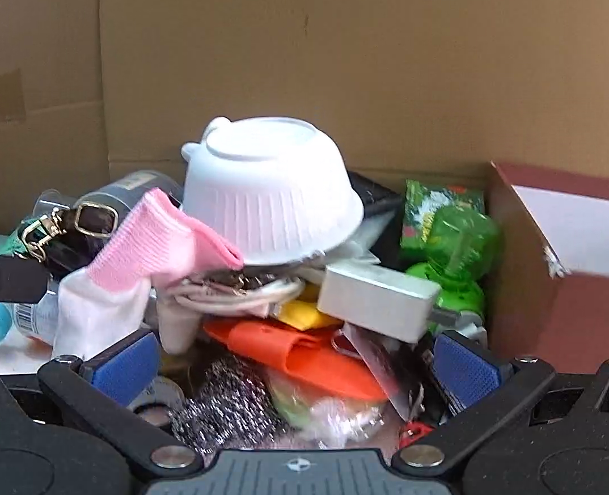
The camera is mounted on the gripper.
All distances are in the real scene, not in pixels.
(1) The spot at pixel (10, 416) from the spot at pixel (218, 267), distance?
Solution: ~154 millimetres
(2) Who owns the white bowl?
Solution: Can't tell from the photo.
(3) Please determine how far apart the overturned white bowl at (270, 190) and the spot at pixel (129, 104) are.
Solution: ~241 millimetres
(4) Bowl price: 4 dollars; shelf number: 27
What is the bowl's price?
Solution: The bowl's price is 4 dollars.
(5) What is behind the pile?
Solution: Plain brown cardboard is behind the pile.
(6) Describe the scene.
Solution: A gripper with blue pads faces a cluttered pile of mixed items, including an upside-down white bowl, a pink and white sock-like item, an orange object and a shiny metallic scrubber-like tangle. A green plastic object sits toward the right, beside a dark red box. Brown cardboard is behind the pile.
